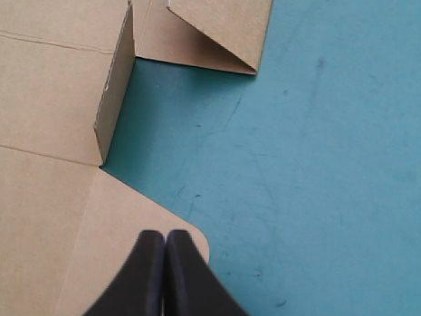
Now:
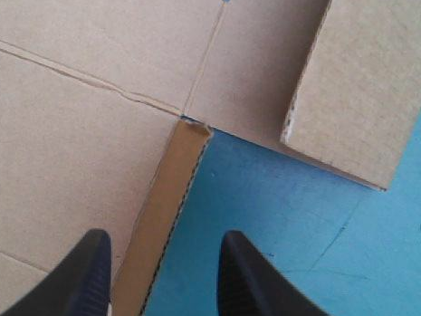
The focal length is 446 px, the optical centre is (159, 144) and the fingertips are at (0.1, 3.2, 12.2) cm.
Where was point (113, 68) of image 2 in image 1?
[92, 39]
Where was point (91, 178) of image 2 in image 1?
[85, 100]
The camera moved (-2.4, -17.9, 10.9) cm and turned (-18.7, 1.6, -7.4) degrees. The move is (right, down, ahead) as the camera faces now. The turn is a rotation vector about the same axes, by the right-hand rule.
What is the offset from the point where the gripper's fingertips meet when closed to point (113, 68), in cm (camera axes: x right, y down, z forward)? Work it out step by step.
In image 1: (92, 39)
Lens distortion: small
With the camera's turn undone = (92, 39) rotated by (18.7, -1.6, 7.4) degrees = (95, -145)
Shift in y = -145 − 68 = -213 px
Pixels from centre = -145 − 144 = -289 px
Depth = (focal length × move down − pixels from centre × move ahead) ÷ shift = (446 × (-17.9) − (-289) × 10.9) ÷ (-213) = (-7983.4 − (-3150.1)) ÷ (-213) = -4833.3 ÷ (-213) = 22.7 cm
Right of the camera = (x − centre x) × depth ÷ focal length = (113 − 159) × 22.7 ÷ 446 = -2.3 cm
Down from the camera = (y − centre y) × depth ÷ focal length = (68 − 144) × 22.7 ÷ 446 = -3.9 cm
Offset = (right, down, depth) − fingertips = (-2.3, -3.9, 22.7) − (0.1, 3.2, 12.2) = (-2.4, -7.1, 10.5) cm
Between the fingers? no
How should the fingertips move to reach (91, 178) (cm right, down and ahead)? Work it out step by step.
In image 1: (85, 100)
Lens distortion: small
With the camera's turn undone = (85, 100) rotated by (18.7, -1.6, 7.4) degrees = (81, -69)
Shift in y = -69 − 178 = -247 px
Pixels from centre = -69 − 144 = -213 px
Depth = (focal length × move down − pixels from centre × move ahead) ÷ shift = (446 × (-17.9) − (-213) × 10.9) ÷ (-247) = (-7983.4 − (-2321.7)) ÷ (-247) = -5661.7 ÷ (-247) = 22.9 cm
Right of the camera = (x − centre x) × depth ÷ focal length = (91 − 159) × 22.9 ÷ 446 = -3.5 cm
Down from the camera = (y − centre y) × depth ÷ focal length = (178 − 144) × 22.9 ÷ 446 = 1.7 cm
Offset = (right, down, depth) − fingertips = (-3.5, 1.7, 22.9) − (0.1, 3.2, 12.2) = (-3.6, -1.5, 10.7) cm
Between the fingers? no
